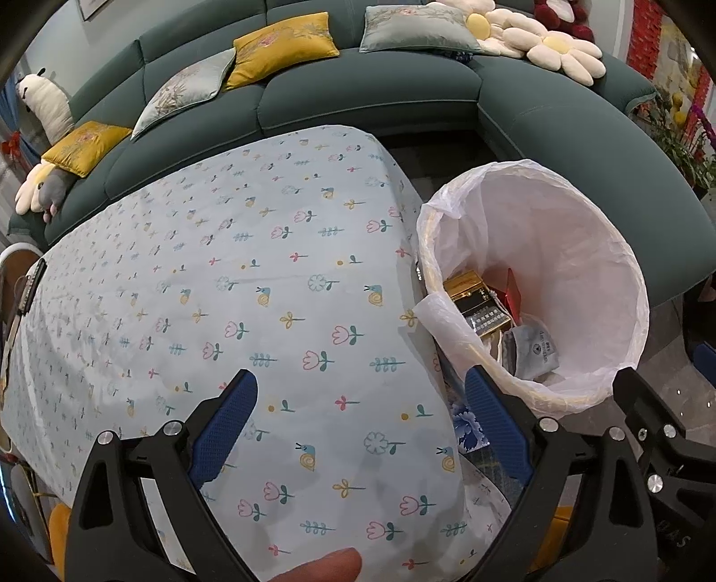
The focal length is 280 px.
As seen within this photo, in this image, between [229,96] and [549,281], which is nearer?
[549,281]

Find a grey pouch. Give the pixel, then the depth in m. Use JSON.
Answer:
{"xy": [535, 352], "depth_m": 0.297}

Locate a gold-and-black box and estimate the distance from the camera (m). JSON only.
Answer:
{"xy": [479, 305], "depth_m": 0.323}

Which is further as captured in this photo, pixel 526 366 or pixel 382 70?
pixel 382 70

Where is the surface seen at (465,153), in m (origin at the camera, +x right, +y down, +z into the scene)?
(0.439, -0.563, 0.975)

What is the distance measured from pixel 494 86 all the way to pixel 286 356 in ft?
2.919

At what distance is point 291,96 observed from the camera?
634mm

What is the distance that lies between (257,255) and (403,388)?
7.22 inches

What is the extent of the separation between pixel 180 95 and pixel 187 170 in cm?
65.0

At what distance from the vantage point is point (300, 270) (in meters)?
0.242

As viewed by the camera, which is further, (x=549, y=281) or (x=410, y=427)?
(x=549, y=281)

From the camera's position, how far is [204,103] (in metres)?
0.678

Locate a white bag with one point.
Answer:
[622, 269]

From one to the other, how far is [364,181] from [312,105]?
0.556 meters

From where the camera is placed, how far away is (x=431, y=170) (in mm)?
940

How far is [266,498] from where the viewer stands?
0.492 feet

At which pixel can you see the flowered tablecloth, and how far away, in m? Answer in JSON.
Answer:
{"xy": [224, 269], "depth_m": 0.255}

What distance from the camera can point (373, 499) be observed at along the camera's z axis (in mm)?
146

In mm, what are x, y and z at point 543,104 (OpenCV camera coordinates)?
(483, -487, 473)

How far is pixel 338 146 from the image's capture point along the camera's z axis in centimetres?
33.7

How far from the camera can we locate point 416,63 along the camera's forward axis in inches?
24.62

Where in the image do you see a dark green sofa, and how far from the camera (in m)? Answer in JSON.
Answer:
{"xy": [381, 94], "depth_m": 0.644}
